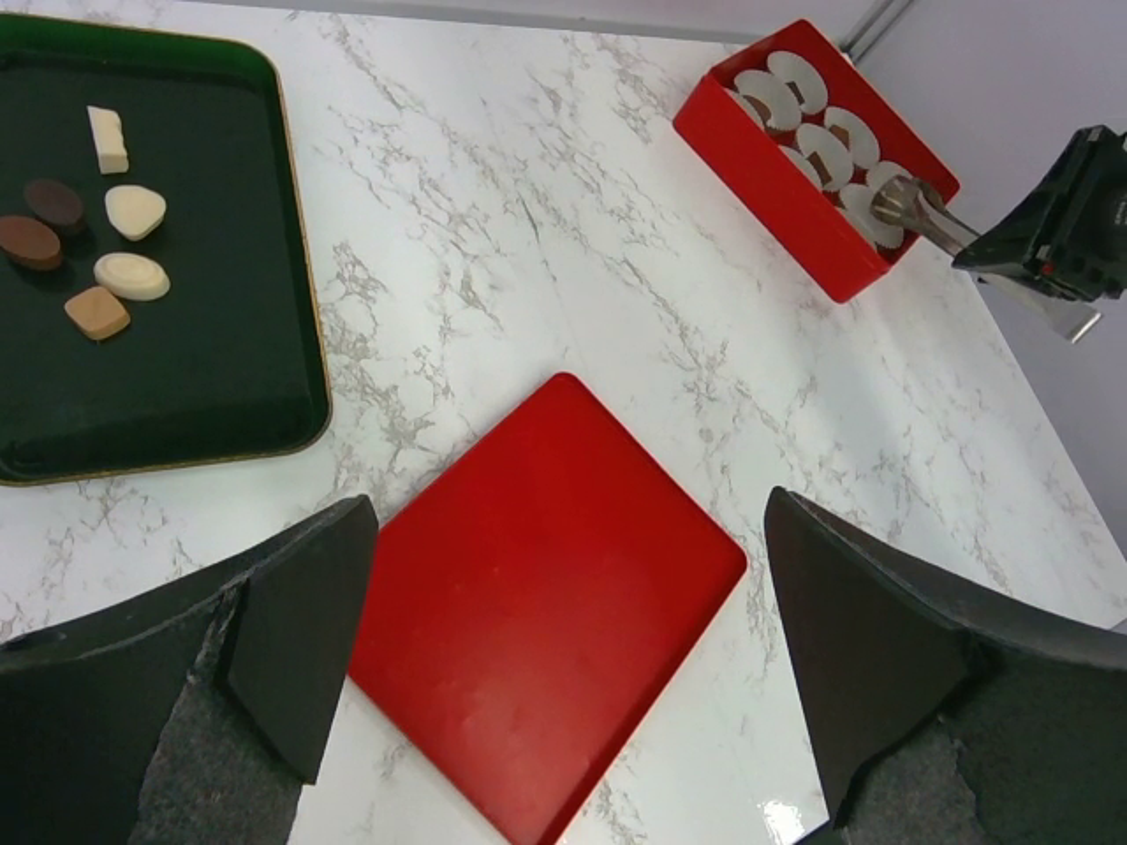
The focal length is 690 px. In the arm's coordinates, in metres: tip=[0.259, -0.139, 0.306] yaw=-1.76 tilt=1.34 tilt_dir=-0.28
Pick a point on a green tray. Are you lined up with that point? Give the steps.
Green tray: pixel (213, 377)
Going straight down, the gripper lands at: (387, 662)
Offset right in the picture ≈ -0.122 m
Offset up in the picture ≈ 0.159 m
Picture right, in the arm's axes = (cos(yaw), sin(yaw)) = (cos(-1.76), sin(-1.76)) = (-0.188, -0.982)
Picture up, in the arm's axes = (-sin(yaw), cos(yaw)) = (0.982, -0.188)
Move = offset right × picture right + offset up × picture up = -0.122 × (-0.188, -0.982) + 0.159 × (0.982, -0.188) = (0.179, 0.090) m
New position = tip + move = (0.259, -0.139) + (0.179, 0.090) = (0.438, -0.049) m
Distance to move = √(0.179² + 0.090²) = 0.200 m
Lined up (within 0.02 m)? 0.200 ≥ 0.02, so no
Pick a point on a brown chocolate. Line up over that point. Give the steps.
Brown chocolate: pixel (29, 242)
Going straight down, the gripper lands at: (387, 662)
Offset right in the picture ≈ -0.227 m
Offset up in the picture ≈ 0.214 m
Picture right, in the arm's axes = (cos(yaw), sin(yaw)) = (cos(-1.76), sin(-1.76)) = (-0.188, -0.982)
Picture up, in the arm's axes = (-sin(yaw), cos(yaw)) = (0.982, -0.188)
Move = offset right × picture right + offset up × picture up = -0.227 × (-0.188, -0.982) + 0.214 × (0.982, -0.188) = (0.253, 0.183) m
New position = tip + move = (0.259, -0.139) + (0.253, 0.183) = (0.512, 0.044) m
Distance to move = √(0.253² + 0.183²) = 0.312 m
Lined up already (within 0.02 m)? 0.312 ≥ 0.02, so no
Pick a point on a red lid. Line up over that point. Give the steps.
Red lid: pixel (550, 580)
Going straight down, the gripper lands at: (387, 662)
Offset right in the picture ≈ 0.098 m
Offset up in the picture ≈ 0.055 m
Picture right, in the arm's axes = (cos(yaw), sin(yaw)) = (cos(-1.76), sin(-1.76)) = (-0.188, -0.982)
Picture up, in the arm's axes = (-sin(yaw), cos(yaw)) = (0.982, -0.188)
Move = offset right × picture right + offset up × picture up = 0.098 × (-0.188, -0.982) + 0.055 × (0.982, -0.188) = (0.036, -0.107) m
New position = tip + move = (0.259, -0.139) + (0.036, -0.107) = (0.295, -0.246) m
Distance to move = √(0.036² + (-0.107)²) = 0.113 m
Lined up already (within 0.02 m)? 0.113 ≥ 0.02, so no
